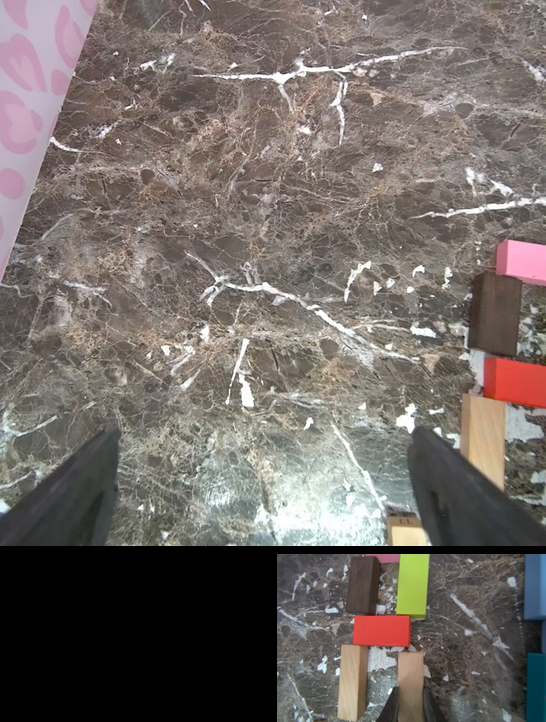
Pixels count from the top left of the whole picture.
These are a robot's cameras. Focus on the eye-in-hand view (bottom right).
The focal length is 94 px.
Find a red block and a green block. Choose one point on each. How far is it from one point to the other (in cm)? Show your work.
Red block: at (382, 631), depth: about 9.7 cm
Green block: at (413, 585), depth: about 9.4 cm
Gap across the image: about 5.3 cm
Depth gap = 9.7 - 9.4 = 0.3 cm
Total distance = sqrt(gap across the image^2 + depth gap^2) = sqrt(5.3^2 + 0.3^2) = 5.3 cm
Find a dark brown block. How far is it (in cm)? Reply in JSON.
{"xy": [363, 585], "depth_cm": 10.3}
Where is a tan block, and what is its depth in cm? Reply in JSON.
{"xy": [352, 682], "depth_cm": 10.1}
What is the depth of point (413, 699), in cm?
8.8
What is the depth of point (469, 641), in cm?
9.8
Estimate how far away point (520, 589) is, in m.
0.092
